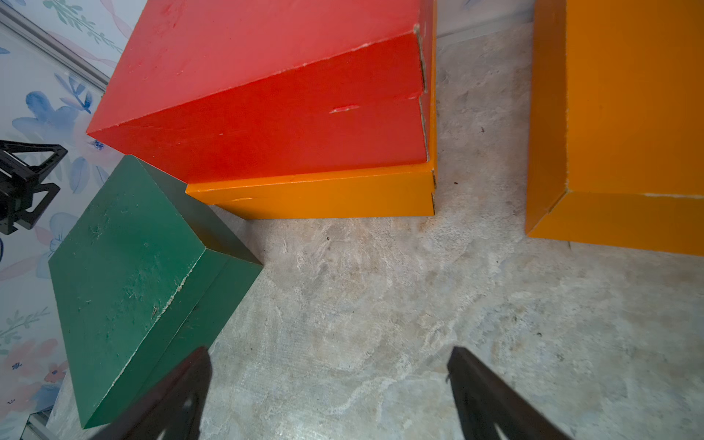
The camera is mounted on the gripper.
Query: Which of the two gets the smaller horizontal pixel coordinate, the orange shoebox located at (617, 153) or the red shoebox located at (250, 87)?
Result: The red shoebox.
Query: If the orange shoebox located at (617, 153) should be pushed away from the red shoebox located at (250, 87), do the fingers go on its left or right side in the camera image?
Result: Left.
